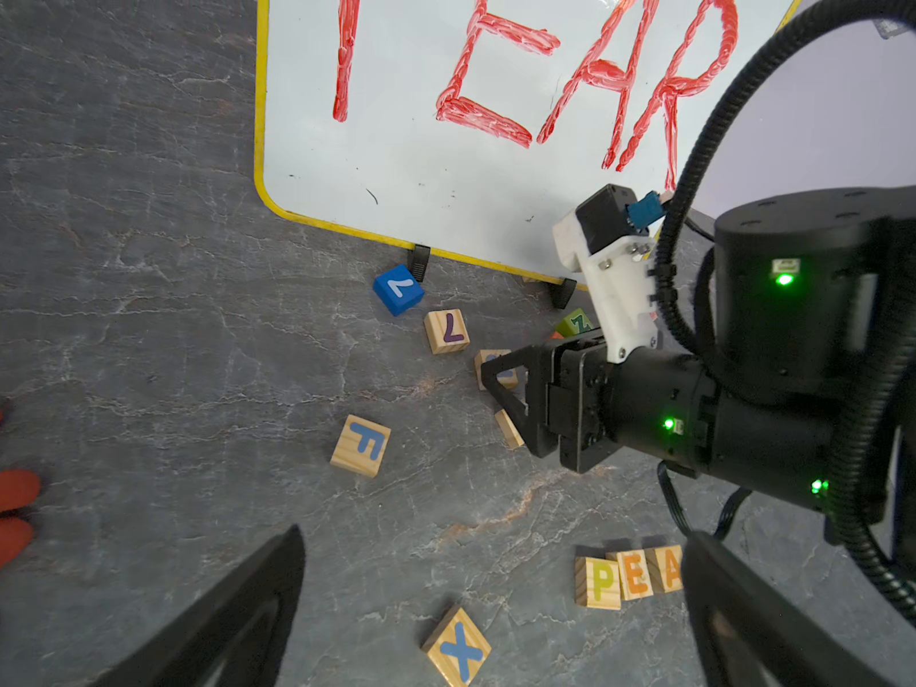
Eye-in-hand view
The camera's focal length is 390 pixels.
In image terms, the vertical direction the whiteboard at pixel (402, 106) must move to reach the block at pixel (363, 439) is down.
In image terms, the vertical direction the blue cube at pixel (398, 289) must move to reach the block at pixel (363, 439) is down.
